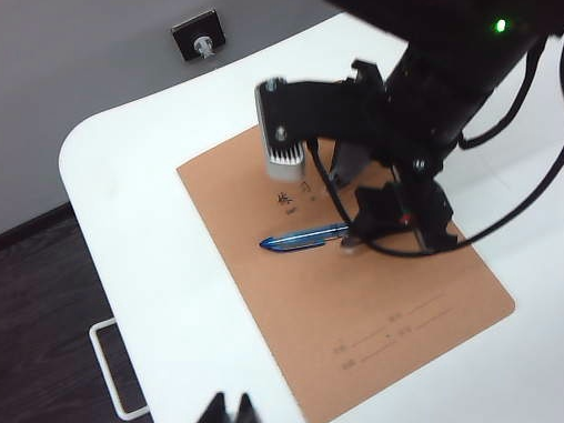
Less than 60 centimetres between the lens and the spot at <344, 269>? yes
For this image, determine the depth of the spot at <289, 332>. It's roughly 39.3 centimetres from the lens.
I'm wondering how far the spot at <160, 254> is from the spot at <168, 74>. Roughly 63.1 centimetres.
